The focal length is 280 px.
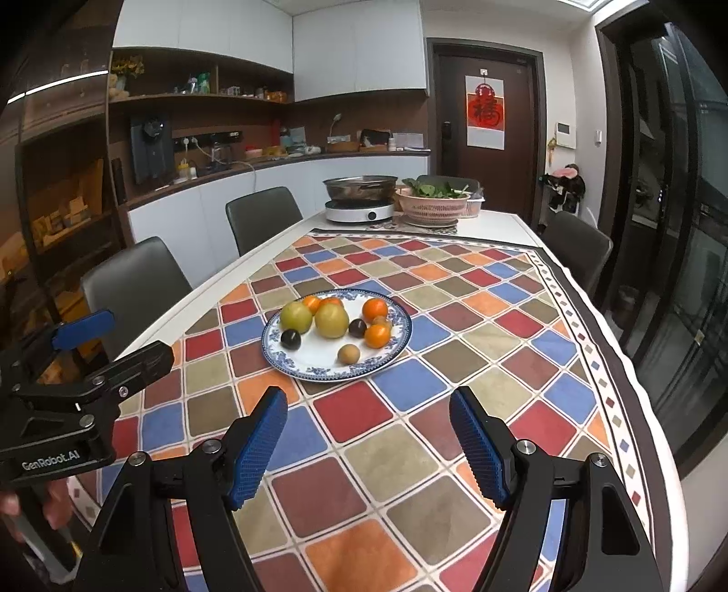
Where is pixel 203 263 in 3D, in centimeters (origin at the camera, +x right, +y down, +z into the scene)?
(-75.5, -23.1, 111.6)

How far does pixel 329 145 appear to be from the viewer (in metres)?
1.957

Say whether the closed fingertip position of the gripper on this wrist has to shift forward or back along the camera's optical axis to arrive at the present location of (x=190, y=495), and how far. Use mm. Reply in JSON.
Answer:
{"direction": "back", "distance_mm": 77}

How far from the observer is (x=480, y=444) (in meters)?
0.082

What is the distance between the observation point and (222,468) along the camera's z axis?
0.067 m

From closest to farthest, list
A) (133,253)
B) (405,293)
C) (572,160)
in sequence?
(405,293) < (133,253) < (572,160)

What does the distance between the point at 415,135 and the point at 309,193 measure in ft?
3.127

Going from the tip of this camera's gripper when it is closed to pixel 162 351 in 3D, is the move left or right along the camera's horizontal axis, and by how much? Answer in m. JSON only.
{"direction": "left", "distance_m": 0.104}

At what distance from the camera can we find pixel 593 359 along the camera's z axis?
0.322 meters

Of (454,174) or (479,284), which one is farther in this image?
(454,174)

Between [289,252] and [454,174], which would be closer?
[289,252]

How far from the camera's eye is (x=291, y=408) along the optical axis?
0.296m

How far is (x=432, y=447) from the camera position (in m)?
0.248

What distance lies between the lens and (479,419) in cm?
9.0

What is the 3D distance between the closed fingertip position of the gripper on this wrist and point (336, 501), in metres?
0.151

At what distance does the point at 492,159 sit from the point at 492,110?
1.496 ft

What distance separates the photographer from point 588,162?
4.454 ft

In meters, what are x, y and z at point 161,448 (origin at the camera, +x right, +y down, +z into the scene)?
(-0.240, 0.156, 0.232)

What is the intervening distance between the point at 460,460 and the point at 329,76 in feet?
7.594

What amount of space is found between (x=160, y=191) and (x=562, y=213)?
4.906ft

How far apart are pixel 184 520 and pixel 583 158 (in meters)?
2.590

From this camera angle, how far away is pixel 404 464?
234 millimetres

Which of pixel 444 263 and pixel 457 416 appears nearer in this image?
pixel 457 416

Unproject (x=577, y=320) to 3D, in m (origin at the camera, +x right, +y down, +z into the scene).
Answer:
(0.378, 0.013, 0.407)

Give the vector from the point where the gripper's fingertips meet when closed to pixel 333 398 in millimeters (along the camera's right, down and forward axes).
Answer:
(-41, 60, 179)

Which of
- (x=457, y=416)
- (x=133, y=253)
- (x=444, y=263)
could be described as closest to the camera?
(x=457, y=416)

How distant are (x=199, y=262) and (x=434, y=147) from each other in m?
1.879
